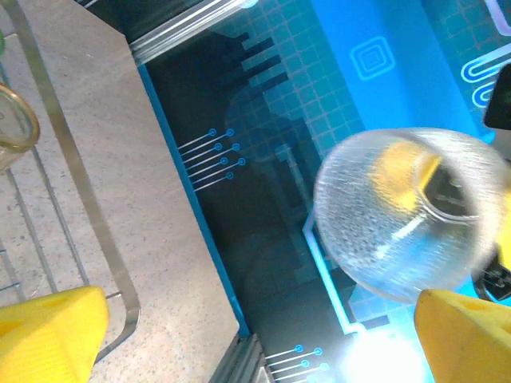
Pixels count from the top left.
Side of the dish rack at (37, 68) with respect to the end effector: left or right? Left.
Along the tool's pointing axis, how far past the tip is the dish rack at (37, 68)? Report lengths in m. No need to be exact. About 0.21 m.
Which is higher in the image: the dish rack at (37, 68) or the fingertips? The dish rack at (37, 68).
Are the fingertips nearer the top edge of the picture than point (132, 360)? Yes.
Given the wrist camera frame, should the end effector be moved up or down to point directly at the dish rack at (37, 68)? Up.
